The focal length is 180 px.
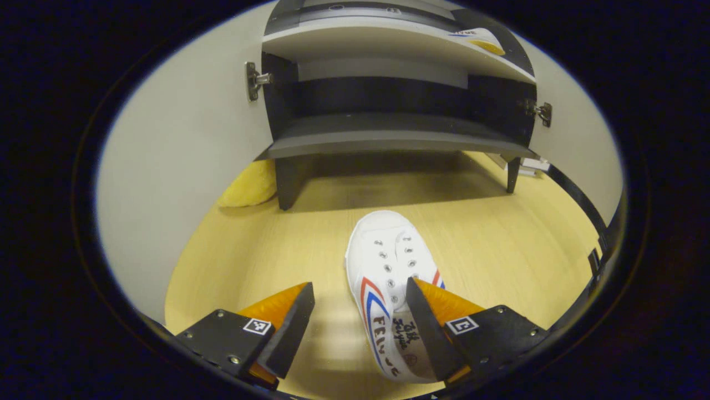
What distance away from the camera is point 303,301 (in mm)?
110

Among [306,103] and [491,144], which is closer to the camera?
[491,144]

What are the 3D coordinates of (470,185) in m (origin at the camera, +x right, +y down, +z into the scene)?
(0.234, -0.037, 0.304)

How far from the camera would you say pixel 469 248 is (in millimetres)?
196

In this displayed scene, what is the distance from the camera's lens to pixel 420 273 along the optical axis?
0.139 metres

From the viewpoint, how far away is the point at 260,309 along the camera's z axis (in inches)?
3.28

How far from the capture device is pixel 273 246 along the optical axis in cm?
22.1

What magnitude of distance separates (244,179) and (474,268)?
35.3 centimetres

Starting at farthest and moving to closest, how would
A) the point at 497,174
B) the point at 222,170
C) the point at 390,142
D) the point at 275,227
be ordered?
the point at 497,174 → the point at 275,227 → the point at 390,142 → the point at 222,170

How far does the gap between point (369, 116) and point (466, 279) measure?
1.109ft

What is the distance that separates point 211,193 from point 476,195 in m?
0.382

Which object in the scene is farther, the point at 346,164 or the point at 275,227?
the point at 346,164

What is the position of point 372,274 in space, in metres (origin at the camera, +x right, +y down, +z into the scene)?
(0.014, 0.068, 0.135)

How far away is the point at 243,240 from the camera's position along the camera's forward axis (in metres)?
0.232

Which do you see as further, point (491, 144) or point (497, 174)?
point (497, 174)

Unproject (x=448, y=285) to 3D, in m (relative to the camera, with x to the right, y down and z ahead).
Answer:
(0.105, 0.107, 0.159)

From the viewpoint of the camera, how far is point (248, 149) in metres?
0.146

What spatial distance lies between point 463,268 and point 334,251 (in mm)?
165

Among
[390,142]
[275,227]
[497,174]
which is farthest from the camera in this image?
[497,174]

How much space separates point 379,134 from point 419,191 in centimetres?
14.7

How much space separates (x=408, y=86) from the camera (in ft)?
1.104

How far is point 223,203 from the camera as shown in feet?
0.870

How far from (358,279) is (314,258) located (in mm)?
88
